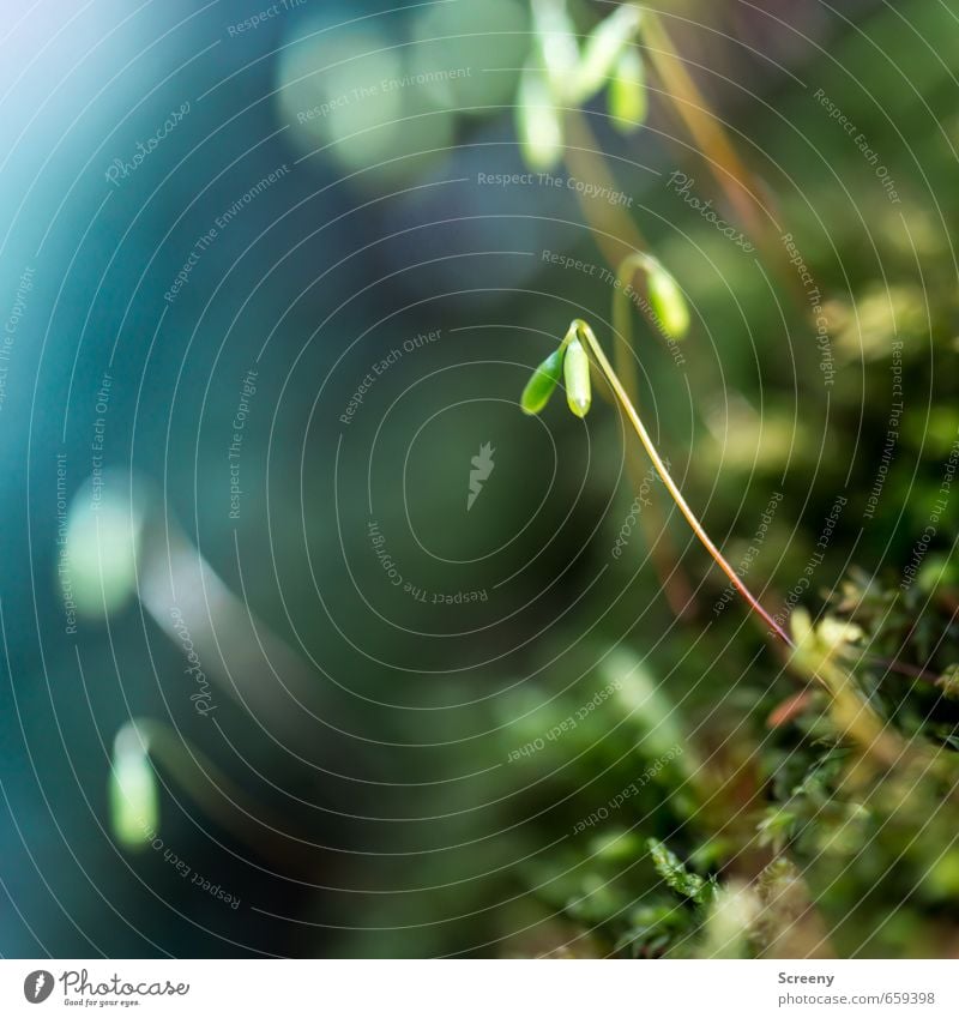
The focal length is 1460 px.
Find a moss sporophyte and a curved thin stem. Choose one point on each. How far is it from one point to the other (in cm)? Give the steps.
Moss sporophyte: at (578, 403), depth ≈ 4.5 cm
Curved thin stem: at (669, 480), depth ≈ 5.1 cm
Gap across the image ≈ 0.4 cm
Depth gap = 5.1 − 4.5 = 0.6 cm
Distance = √(gap across the image² + depth gap²) = √(0.4² + 0.6²) = 0.7 cm
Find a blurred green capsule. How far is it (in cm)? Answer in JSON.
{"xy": [132, 791], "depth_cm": 5.0}
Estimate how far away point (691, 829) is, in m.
0.05
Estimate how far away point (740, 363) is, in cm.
5.2
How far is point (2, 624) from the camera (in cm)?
5.0
